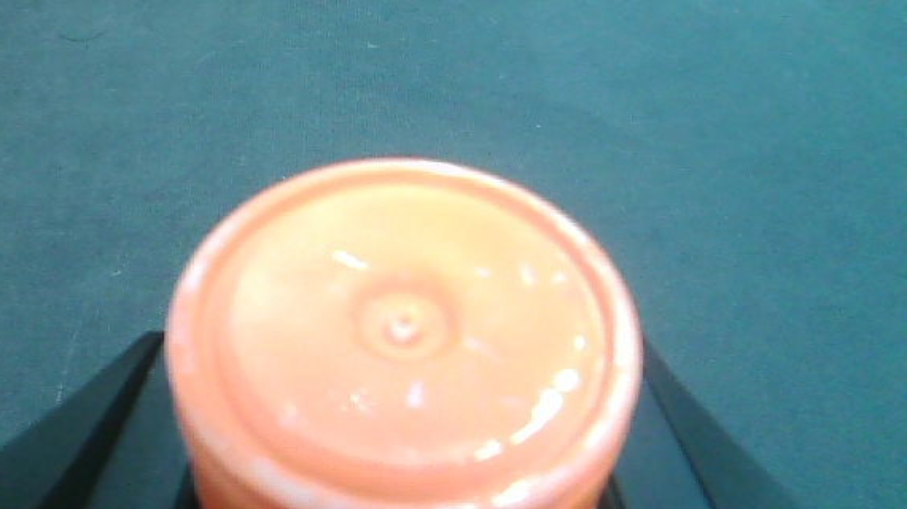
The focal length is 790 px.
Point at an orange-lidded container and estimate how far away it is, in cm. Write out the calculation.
Pixel: (403, 342)
Opposite edges: (169, 365), (640, 365)
Size in the image = 640 - 169 = 471 px
Physical size ≈ 4.8 cm
Distance from the camera = focal length * physical size / size in the image = 790 * 4.8 / 471 = 8.1 cm
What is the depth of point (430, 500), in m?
0.07
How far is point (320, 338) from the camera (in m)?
0.08
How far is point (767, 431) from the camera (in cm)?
42.9
